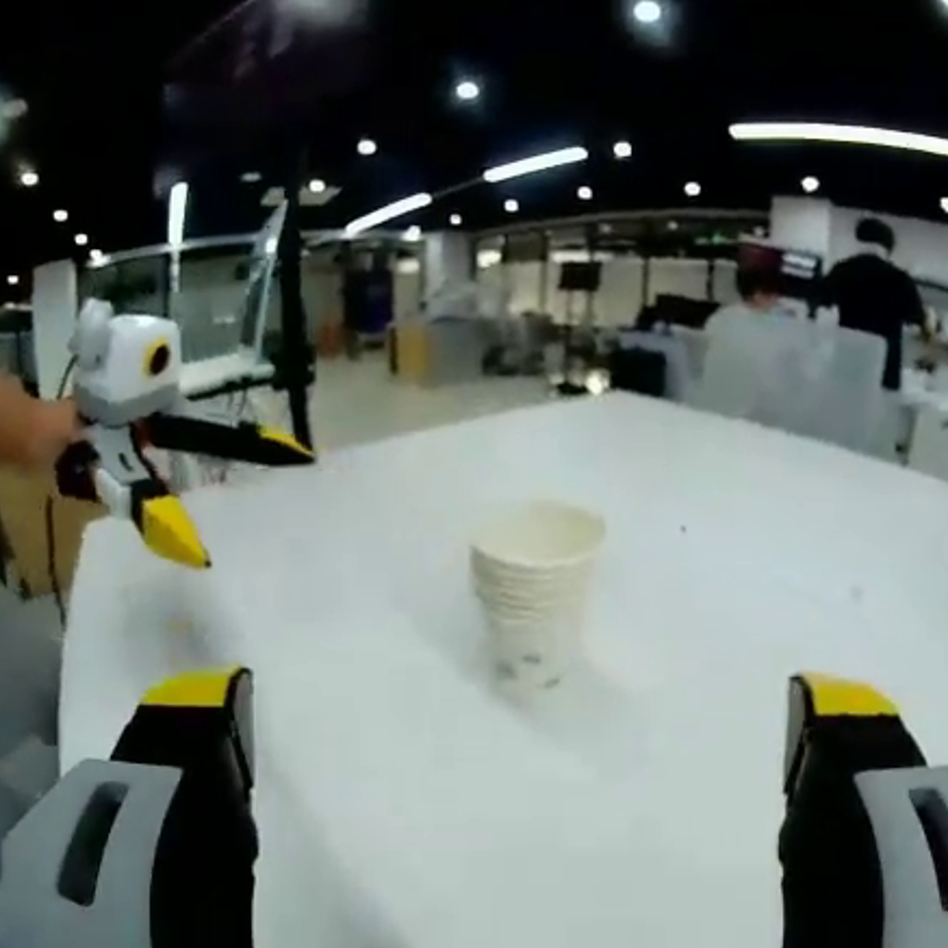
How wide does the hand have to open to take the paper cup near column 532, row 619 (cm)? A rough figure will do.
6
